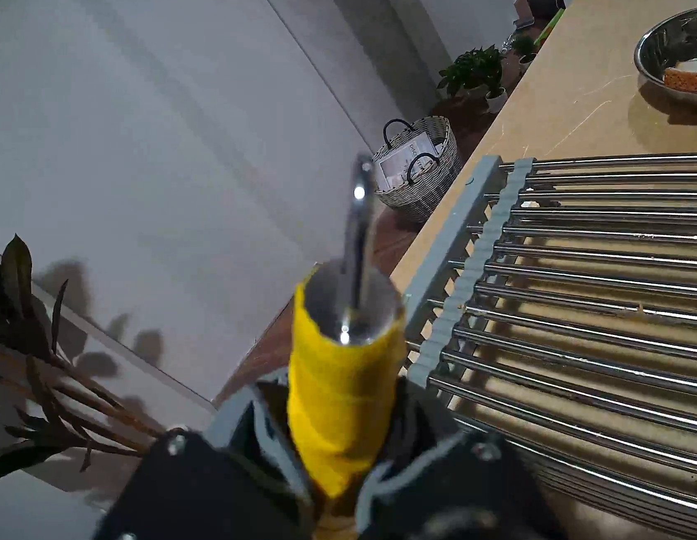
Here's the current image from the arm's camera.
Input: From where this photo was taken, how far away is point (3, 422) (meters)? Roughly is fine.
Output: roughly 1.1 m
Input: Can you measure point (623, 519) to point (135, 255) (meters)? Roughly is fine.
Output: roughly 1.6 m
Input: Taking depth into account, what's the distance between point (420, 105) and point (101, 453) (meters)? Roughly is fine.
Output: roughly 2.2 m
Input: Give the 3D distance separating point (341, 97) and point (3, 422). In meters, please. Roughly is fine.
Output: roughly 1.9 m
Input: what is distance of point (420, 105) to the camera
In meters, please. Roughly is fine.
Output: roughly 2.2 m
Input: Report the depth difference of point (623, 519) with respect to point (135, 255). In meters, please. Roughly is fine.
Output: roughly -1.2 m
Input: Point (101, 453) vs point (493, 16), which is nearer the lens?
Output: point (101, 453)
